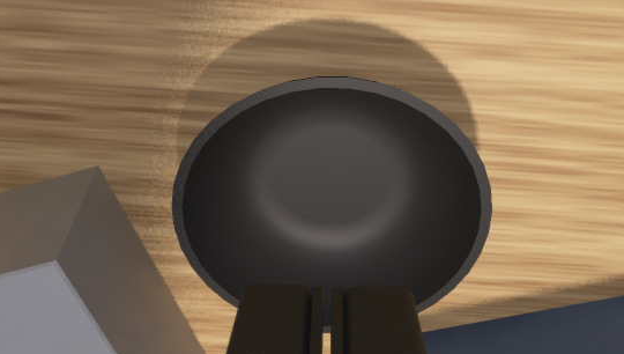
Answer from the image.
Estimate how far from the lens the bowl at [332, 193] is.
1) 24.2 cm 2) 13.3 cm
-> 1
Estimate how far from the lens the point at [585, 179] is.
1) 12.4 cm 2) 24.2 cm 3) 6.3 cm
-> 2
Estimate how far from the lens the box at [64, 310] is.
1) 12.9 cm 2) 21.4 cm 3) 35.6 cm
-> 2
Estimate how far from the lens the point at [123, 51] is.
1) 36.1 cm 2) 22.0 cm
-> 2
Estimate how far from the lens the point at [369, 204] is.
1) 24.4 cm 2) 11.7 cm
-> 1
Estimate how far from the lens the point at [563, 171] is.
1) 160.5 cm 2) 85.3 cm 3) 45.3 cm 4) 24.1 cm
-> 4
